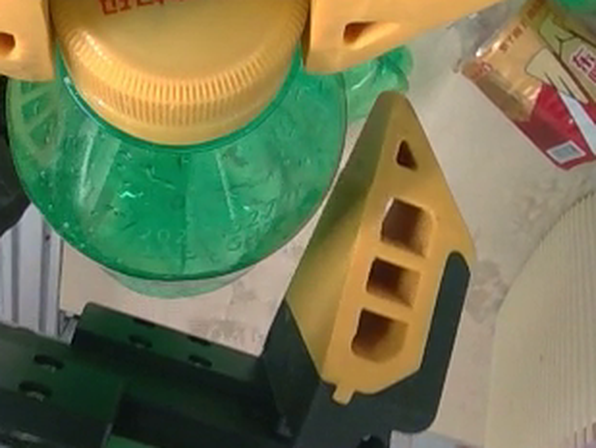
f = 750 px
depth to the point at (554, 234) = 21.9 inches
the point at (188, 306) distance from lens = 27.5 inches
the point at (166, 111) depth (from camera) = 3.3 inches
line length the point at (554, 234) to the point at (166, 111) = 20.1 inches
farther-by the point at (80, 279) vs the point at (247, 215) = 22.5 inches
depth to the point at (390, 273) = 6.4 inches
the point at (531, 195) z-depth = 22.2 inches
